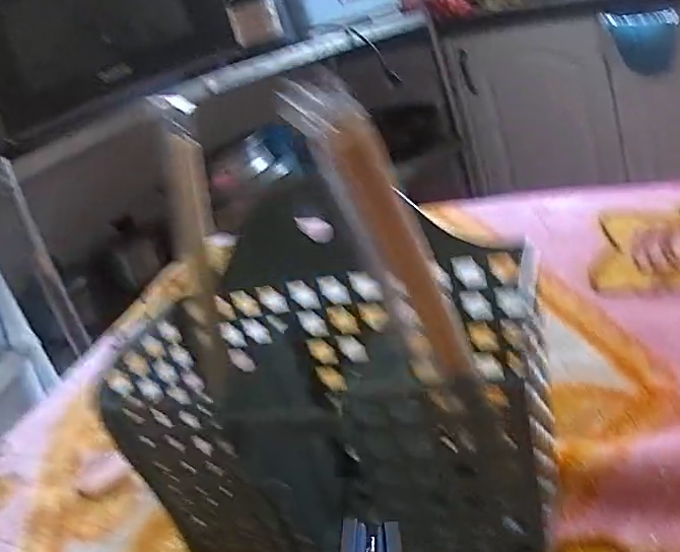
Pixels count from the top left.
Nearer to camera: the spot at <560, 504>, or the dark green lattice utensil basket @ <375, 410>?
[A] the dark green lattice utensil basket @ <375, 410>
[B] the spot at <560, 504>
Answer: A
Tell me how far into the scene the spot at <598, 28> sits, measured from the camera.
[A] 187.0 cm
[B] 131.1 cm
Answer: B
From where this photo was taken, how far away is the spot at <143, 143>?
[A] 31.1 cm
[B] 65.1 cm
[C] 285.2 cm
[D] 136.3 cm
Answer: D
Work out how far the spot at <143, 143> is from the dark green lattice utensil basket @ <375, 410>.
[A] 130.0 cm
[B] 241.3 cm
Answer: A
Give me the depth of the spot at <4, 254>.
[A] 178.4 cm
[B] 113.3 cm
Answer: B
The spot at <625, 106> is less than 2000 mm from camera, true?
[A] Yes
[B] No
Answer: A
